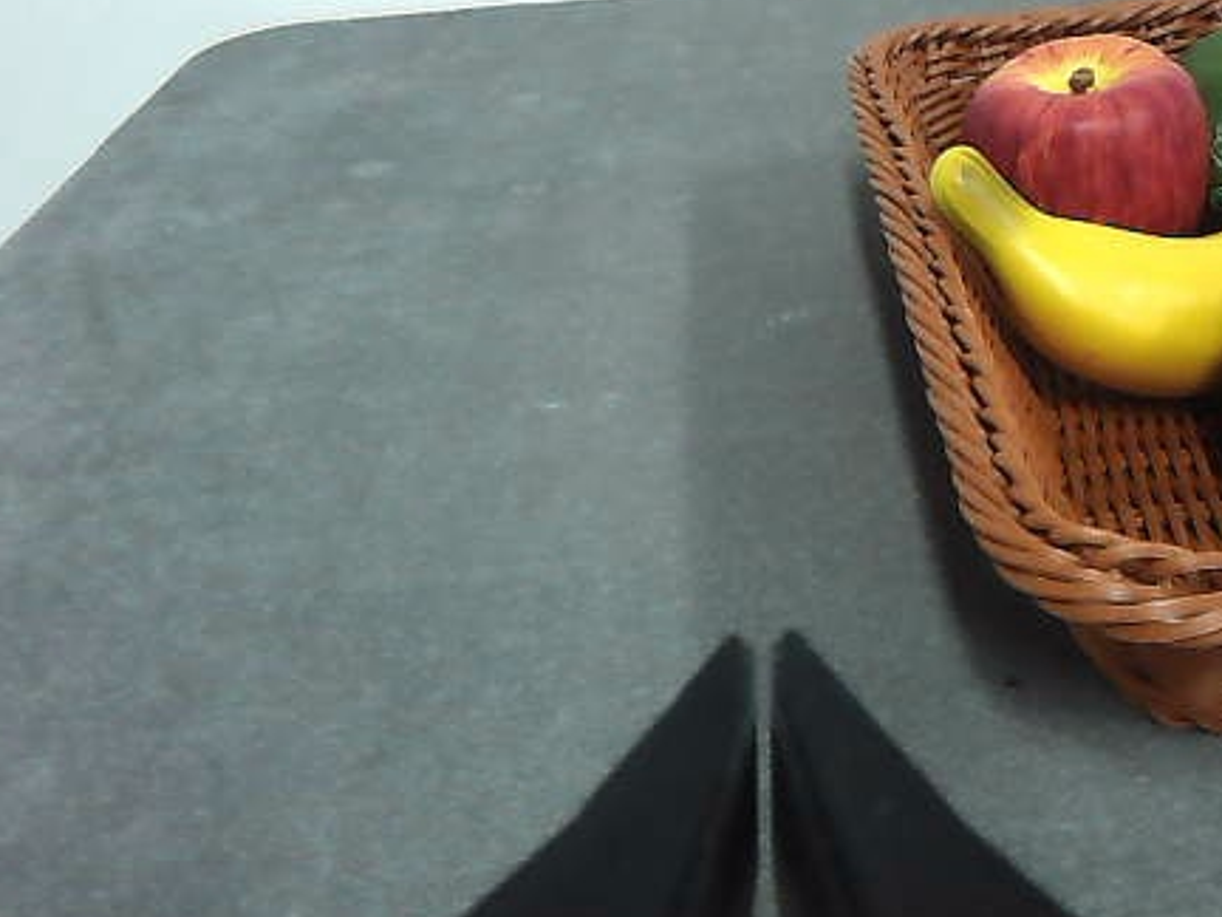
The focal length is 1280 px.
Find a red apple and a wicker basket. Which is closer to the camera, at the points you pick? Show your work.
Red apple: pixel (1093, 123), depth ≈ 33.8 cm
Wicker basket: pixel (1217, 615), depth ≈ 20.6 cm
Comparison: 20.6 < 33.8
Closer to the camera: wicker basket
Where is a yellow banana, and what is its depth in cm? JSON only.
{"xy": [1135, 312], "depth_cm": 30.4}
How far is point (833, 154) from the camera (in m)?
0.514
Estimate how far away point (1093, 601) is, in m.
0.211
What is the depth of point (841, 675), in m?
0.280
